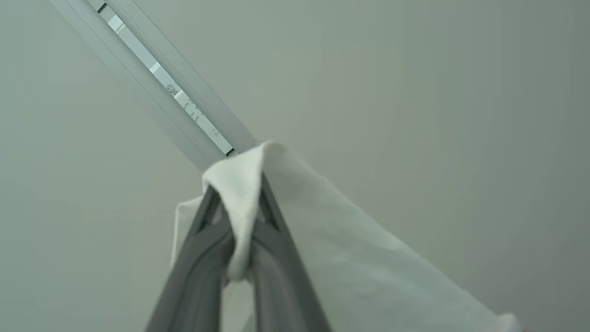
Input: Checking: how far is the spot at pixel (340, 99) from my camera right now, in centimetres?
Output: 45.7 centimetres
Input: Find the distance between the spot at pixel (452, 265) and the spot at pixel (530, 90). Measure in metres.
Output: 0.216 metres
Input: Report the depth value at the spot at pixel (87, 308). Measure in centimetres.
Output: 50.9 centimetres
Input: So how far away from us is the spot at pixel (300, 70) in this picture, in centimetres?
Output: 45.2 centimetres
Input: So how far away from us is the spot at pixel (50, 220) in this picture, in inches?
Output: 18.9 inches
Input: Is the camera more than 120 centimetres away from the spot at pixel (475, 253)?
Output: No
